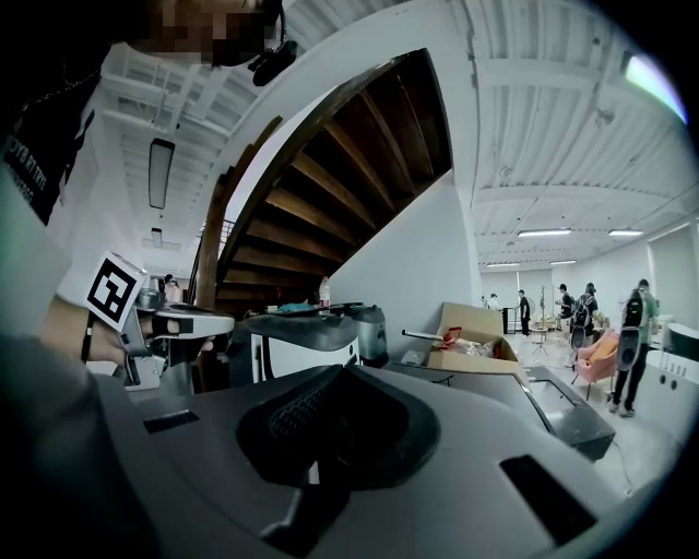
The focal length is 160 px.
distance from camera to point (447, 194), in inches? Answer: 57.5
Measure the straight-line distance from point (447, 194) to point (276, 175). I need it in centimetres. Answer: 163.1
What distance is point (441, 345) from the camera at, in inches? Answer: 35.4
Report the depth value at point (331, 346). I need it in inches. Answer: 25.6
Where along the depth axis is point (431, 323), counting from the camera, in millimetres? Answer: 1505
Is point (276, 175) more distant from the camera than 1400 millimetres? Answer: No.
